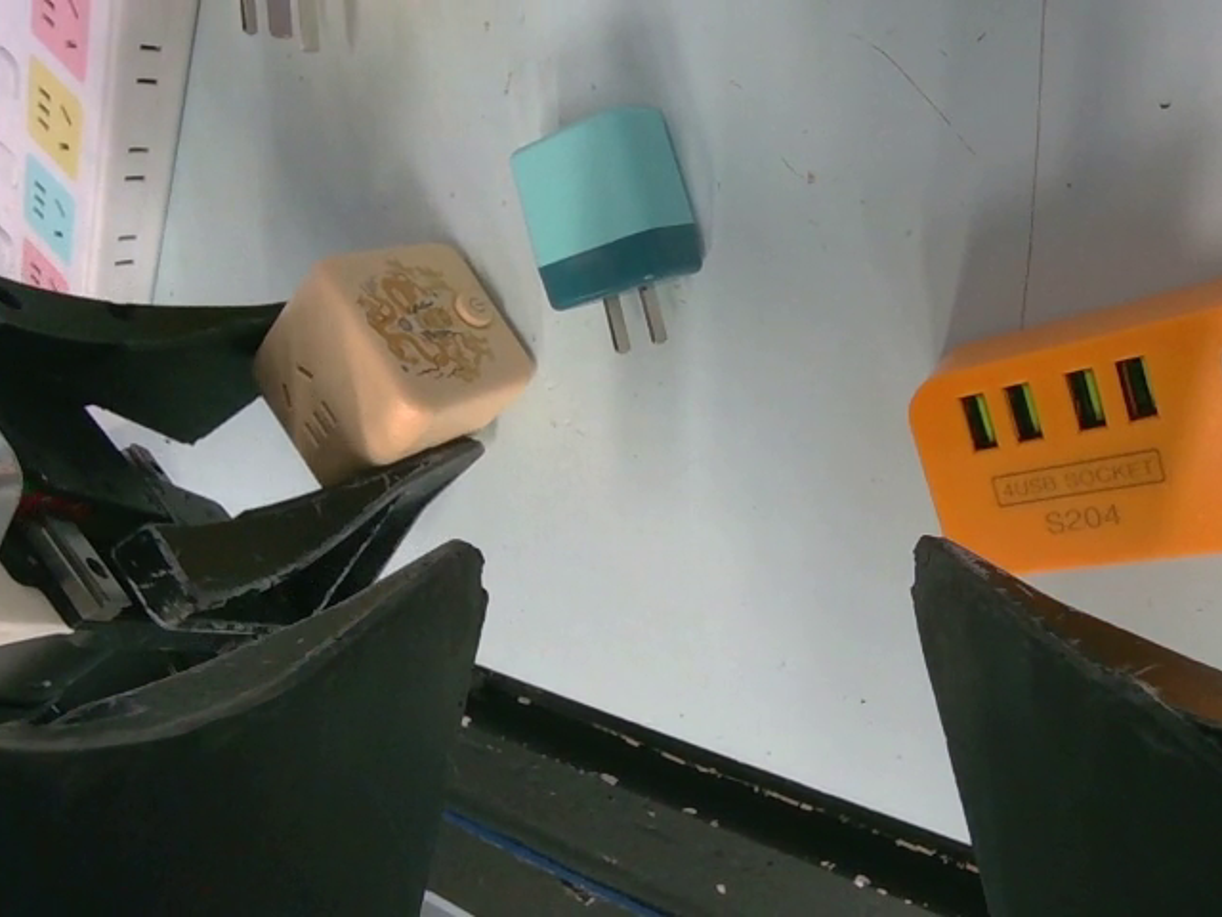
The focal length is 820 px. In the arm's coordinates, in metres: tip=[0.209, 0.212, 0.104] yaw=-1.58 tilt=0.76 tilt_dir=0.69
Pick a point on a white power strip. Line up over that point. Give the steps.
White power strip: at (88, 58)
Where the gripper would land: (873, 432)
Offset right in the image: about -0.286 m
Offset up in the image: about 0.107 m
Image right, in the arm's axes = (cos(yaw), sin(yaw)) = (cos(-1.58), sin(-1.58)) = (-0.009, -1.000)
Image up, in the arm's axes = (-sin(yaw), cos(yaw)) = (1.000, -0.009)
Move = offset right * image right + offset up * image up = -0.286 * (-0.009, -1.000) + 0.107 * (1.000, -0.009) = (0.110, 0.285) m
Target = tip + move = (0.209, 0.212) + (0.110, 0.285) = (0.319, 0.497) m
Length of the move = sqrt(0.110^2 + 0.285^2) = 0.305 m
Lined up before the move (within 0.02 m)? 0.305 >= 0.02, so no
